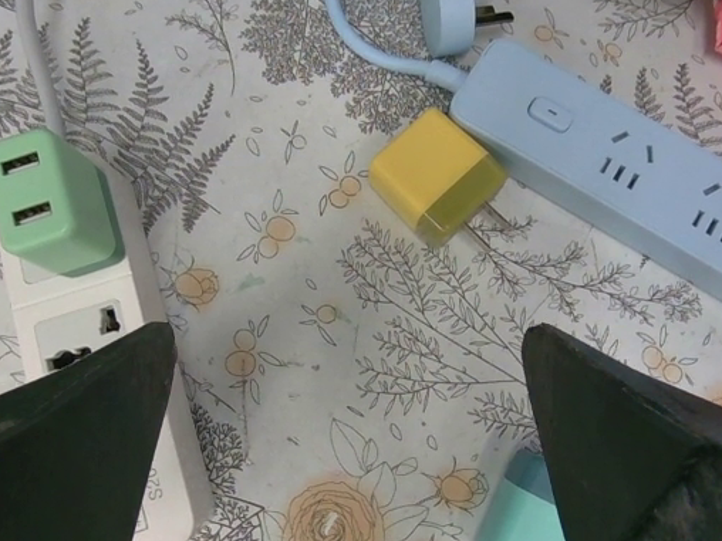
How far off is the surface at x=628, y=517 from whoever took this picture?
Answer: 0.095 meters
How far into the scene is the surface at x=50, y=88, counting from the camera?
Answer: 0.261 meters
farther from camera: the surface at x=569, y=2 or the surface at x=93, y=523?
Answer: the surface at x=569, y=2
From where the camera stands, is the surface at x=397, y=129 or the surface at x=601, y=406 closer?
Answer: the surface at x=601, y=406
